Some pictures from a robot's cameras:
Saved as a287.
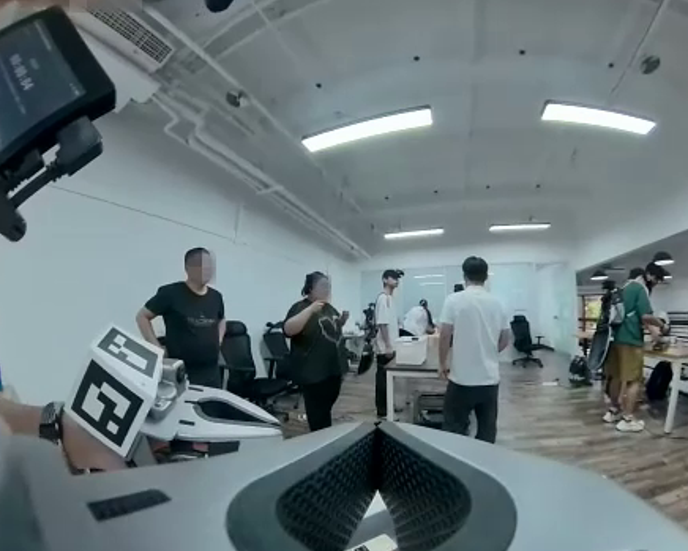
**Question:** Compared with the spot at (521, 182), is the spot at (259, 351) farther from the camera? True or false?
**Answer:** false

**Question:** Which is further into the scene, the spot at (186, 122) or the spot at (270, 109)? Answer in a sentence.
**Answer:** Of the spot at (186, 122) and the spot at (270, 109), the camera is farther from the spot at (270, 109).

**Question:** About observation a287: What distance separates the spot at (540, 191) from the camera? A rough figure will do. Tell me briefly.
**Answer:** The spot at (540, 191) is at a depth of 3.9 metres.

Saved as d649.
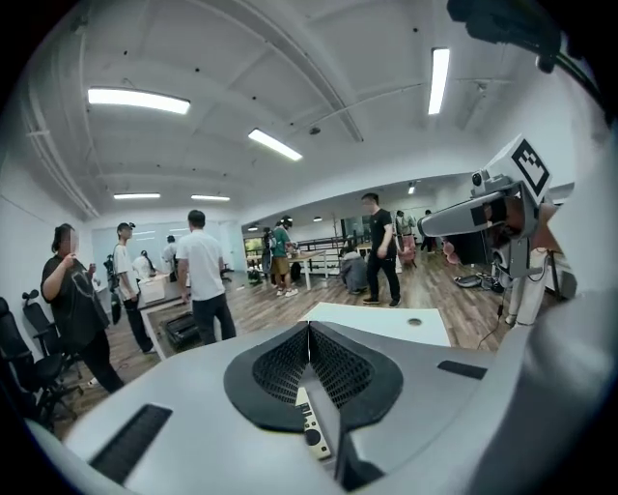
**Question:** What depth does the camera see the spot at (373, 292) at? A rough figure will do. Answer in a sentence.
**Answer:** Measured from the camera, the spot at (373, 292) is 2.1 metres away.

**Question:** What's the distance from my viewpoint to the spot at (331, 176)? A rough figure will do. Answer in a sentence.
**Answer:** Seen from the camera, the spot at (331, 176) lies at a depth of 3.6 metres.

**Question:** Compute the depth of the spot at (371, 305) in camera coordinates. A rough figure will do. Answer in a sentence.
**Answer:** The estimated depth of the spot at (371, 305) from the camera is 2.1 metres.

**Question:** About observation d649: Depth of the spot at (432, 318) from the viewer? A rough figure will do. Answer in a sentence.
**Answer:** The picture puts the spot at (432, 318) at a depth of 0.5 metres.

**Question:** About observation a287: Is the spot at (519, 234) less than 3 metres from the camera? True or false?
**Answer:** false

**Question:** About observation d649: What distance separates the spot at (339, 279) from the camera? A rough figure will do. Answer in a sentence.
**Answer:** From where the picture was taken, the spot at (339, 279) is about 3.5 metres away.

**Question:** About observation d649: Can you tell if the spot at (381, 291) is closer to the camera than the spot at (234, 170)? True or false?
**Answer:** true

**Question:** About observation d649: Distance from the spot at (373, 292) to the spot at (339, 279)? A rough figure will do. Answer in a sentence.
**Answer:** The distance separating the spot at (339, 279) and the spot at (373, 292) is roughly 1.4 metres.

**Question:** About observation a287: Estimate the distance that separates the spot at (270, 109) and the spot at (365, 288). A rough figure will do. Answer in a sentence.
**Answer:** From the spot at (270, 109) to the spot at (365, 288) it is 4.4 metres.

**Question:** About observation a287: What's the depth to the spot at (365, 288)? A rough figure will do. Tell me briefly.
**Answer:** The spot at (365, 288) is at a depth of 6.1 metres.

